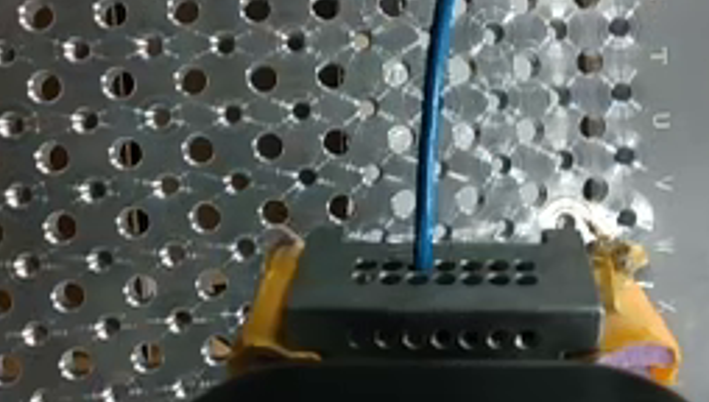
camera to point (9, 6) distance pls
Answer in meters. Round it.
About 0.26 meters
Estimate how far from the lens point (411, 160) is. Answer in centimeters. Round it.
About 27 centimeters
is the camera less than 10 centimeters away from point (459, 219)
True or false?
False
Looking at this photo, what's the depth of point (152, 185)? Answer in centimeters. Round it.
About 27 centimeters
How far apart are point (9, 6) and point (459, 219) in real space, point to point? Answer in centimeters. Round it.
About 15 centimeters
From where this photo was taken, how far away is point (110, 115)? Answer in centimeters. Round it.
About 27 centimeters
